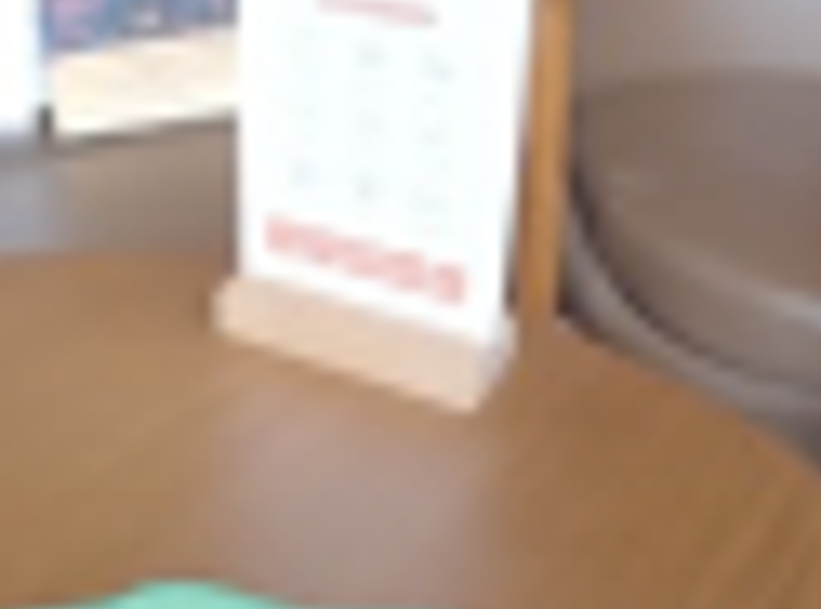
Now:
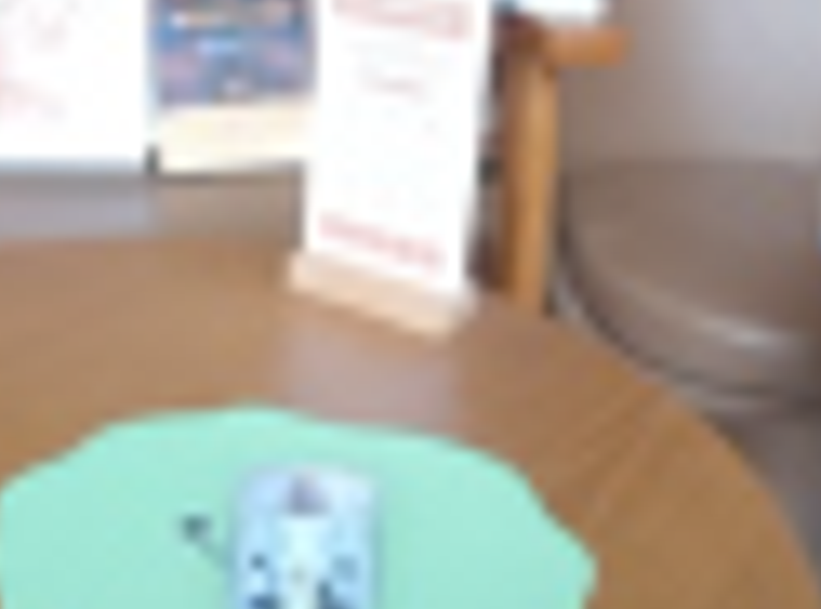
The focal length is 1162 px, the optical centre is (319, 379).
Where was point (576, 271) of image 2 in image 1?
[599, 235]
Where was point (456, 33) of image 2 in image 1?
out of view
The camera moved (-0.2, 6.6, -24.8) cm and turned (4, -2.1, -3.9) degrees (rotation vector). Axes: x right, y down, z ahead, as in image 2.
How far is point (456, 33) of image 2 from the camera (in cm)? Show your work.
Same point in image 1: out of view, so can't triangulate
Estimated depth ≈ 58.7 cm
